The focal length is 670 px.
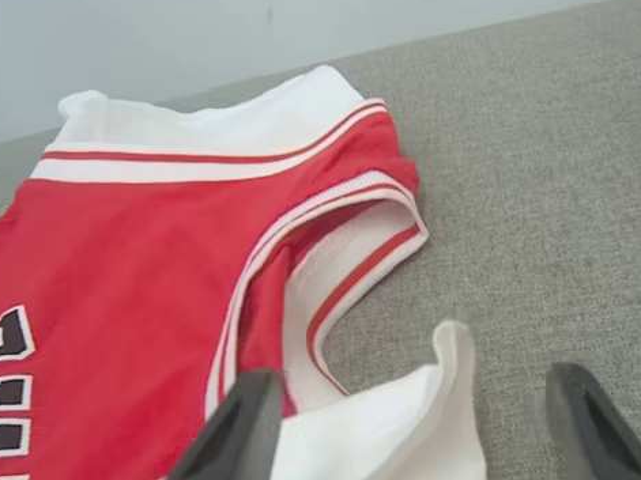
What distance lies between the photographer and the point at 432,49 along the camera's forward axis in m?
0.35

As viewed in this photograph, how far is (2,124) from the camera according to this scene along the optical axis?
2.134ft

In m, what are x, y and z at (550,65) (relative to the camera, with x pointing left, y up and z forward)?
(-0.102, 0.077, 0.295)

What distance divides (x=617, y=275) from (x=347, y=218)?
81mm

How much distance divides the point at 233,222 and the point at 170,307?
38 millimetres

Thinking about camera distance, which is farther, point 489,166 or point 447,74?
point 447,74

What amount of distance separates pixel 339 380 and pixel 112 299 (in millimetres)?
86

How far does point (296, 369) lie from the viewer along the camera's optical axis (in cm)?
17.8

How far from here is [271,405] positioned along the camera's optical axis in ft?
0.32

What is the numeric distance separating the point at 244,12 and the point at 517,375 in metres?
0.47

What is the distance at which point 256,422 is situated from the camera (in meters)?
0.09

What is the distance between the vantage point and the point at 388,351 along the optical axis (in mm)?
184

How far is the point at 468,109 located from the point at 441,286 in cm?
11.1

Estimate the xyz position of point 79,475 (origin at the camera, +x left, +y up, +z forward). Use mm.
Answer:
(63, -62, 182)

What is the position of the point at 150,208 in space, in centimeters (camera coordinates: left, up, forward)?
(6.0, 1.0, 25.9)

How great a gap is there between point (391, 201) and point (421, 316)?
0.129 ft

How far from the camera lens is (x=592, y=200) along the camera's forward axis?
20.7 centimetres

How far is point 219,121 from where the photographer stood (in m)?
0.30

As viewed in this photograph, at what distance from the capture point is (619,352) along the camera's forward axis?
6.29 inches
